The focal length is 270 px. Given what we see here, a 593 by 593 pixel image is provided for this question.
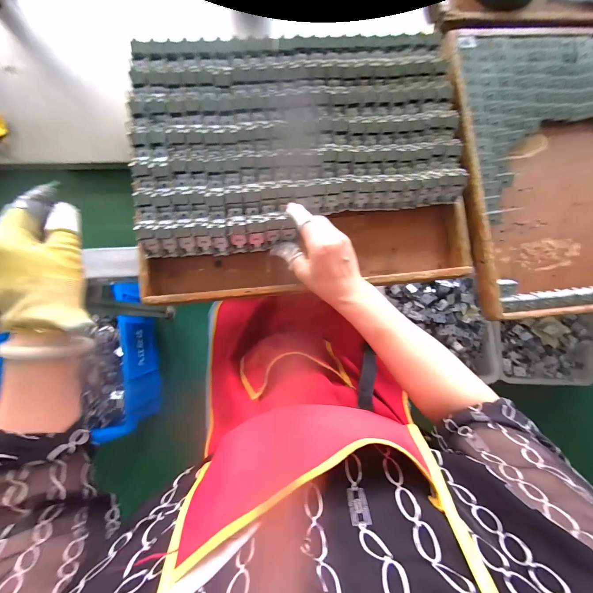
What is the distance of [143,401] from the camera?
3.334 feet

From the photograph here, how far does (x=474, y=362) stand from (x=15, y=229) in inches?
46.29

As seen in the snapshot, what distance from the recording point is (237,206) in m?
0.388

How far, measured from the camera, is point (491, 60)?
0.474 meters

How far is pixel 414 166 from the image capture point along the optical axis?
1.328 feet

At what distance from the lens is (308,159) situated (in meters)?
0.391

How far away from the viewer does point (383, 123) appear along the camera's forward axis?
0.409 metres

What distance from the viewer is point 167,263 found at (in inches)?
15.75

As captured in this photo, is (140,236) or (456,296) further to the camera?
(456,296)

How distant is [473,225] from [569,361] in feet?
2.932

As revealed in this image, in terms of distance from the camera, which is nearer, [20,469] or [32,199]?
[20,469]

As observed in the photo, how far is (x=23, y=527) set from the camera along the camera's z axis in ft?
0.815

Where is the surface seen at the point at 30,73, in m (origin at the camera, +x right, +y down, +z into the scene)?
(-0.459, -0.385, 0.468)

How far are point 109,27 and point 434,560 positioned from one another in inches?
34.91

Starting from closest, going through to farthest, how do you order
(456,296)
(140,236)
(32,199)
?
1. (32,199)
2. (140,236)
3. (456,296)

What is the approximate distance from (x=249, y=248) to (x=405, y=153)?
268 mm

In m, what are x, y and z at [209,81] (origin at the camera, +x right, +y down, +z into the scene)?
(-0.127, -0.313, 0.394)

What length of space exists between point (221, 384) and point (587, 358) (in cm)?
129.4

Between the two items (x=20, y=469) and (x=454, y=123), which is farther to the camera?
(x=454, y=123)

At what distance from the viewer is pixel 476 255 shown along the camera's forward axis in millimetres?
441

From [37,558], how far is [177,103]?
51.7 cm

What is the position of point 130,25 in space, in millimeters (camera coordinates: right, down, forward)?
(-328, -535, 536)

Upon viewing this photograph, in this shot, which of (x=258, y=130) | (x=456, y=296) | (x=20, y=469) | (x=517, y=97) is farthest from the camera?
(x=456, y=296)
